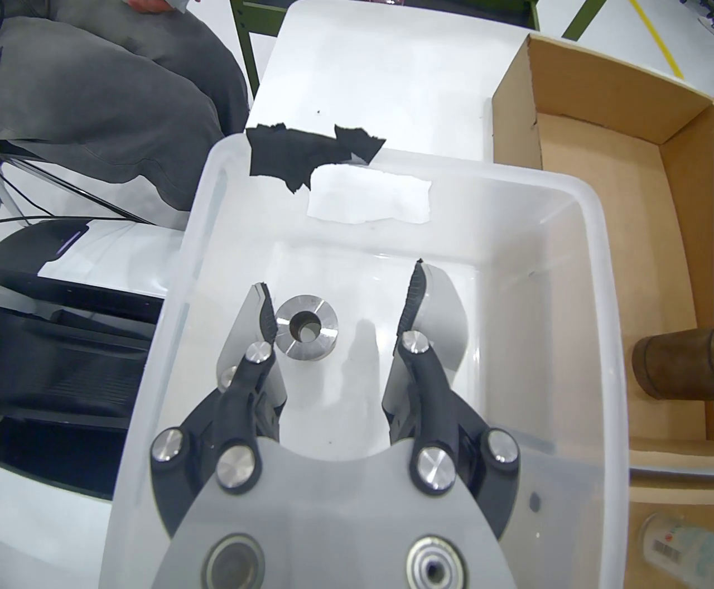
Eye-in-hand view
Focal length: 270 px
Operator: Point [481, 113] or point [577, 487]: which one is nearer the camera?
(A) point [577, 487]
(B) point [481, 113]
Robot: (A)
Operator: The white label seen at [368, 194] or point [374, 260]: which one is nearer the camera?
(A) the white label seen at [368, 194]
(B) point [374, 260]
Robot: (A)
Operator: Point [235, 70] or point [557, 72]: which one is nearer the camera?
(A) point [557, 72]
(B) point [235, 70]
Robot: (A)
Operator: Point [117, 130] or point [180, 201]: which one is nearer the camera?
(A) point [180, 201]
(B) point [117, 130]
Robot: (B)
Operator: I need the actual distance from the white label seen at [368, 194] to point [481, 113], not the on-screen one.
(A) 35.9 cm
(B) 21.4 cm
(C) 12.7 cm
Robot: (B)
